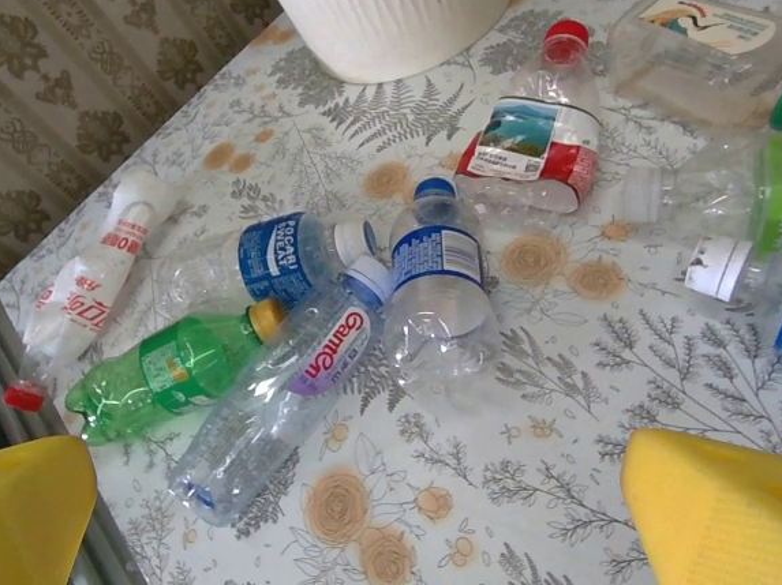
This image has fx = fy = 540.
With y measured downward from the top of the image, whose center has the lower y number, the blue-labelled bottle near (276, 258) or the white red-labelled bottle near (528, 168)? Answer: the white red-labelled bottle
Panning a tight window horizontally from the blue-labelled bottle near (276, 258) toward the white red-labelled bottle near (528, 168): is that a pan to the right or left? Answer: right
With image x growing to the right, if the target is the white red-labelled bottle near (528, 168) and the gripper is at the blue-labelled bottle near (276, 258), is the error (target x minus gripper x) negative or positive? Answer: positive
